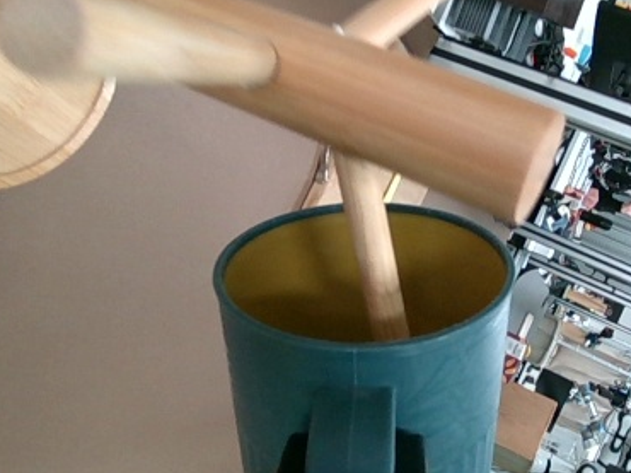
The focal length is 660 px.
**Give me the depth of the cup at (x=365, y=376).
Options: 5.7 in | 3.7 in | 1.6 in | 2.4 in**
5.7 in

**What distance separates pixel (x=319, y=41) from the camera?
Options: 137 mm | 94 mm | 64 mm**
137 mm

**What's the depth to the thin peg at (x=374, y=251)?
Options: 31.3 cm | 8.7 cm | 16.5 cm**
16.5 cm

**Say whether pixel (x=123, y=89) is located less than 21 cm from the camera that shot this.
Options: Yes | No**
No

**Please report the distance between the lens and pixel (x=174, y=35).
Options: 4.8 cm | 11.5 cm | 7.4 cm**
11.5 cm

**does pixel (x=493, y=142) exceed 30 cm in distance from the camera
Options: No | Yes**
No

